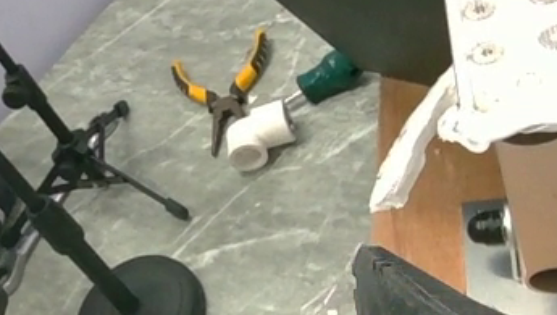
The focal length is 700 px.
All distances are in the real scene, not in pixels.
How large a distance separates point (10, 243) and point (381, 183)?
1.562 feet

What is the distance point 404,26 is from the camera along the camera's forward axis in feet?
1.534

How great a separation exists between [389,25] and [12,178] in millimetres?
264

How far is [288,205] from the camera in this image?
1.898 ft

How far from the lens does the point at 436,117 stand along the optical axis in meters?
0.292

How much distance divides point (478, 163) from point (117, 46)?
48.7 centimetres

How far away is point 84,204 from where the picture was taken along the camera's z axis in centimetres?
66.6

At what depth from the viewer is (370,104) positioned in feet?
2.060

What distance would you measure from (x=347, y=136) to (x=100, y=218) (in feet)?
0.781

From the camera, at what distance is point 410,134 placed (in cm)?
29.6

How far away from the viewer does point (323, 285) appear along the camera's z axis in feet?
1.696

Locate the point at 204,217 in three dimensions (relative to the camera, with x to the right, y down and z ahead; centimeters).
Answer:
(-6.6, 5.1, 60.1)

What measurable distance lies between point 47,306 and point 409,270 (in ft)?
1.731

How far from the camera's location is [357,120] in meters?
0.618

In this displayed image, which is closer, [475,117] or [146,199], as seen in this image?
[475,117]

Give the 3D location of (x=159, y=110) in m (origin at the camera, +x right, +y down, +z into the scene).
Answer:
(-0.127, -0.049, 0.725)

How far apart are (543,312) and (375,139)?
207 mm

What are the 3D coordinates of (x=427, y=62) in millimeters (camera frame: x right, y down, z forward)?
(104, -68, 529)

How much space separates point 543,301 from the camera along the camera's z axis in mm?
441
